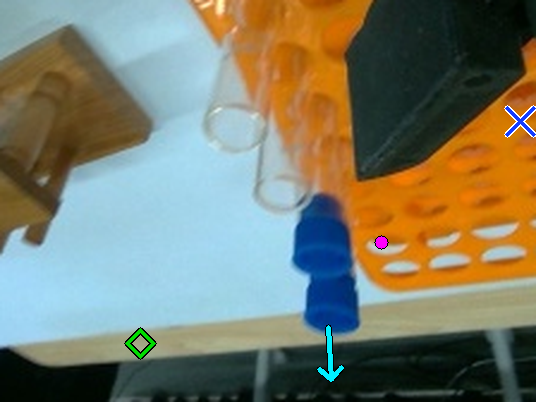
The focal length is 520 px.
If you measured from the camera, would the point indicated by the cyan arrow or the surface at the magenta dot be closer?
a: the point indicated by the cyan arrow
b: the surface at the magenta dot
b: the surface at the magenta dot

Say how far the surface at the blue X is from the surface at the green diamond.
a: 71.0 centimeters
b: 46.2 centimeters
b: 46.2 centimeters

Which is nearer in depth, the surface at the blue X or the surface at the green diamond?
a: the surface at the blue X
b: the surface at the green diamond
a: the surface at the blue X

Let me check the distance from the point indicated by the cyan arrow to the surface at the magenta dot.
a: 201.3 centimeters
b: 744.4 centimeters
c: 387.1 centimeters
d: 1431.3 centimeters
a: 201.3 centimeters

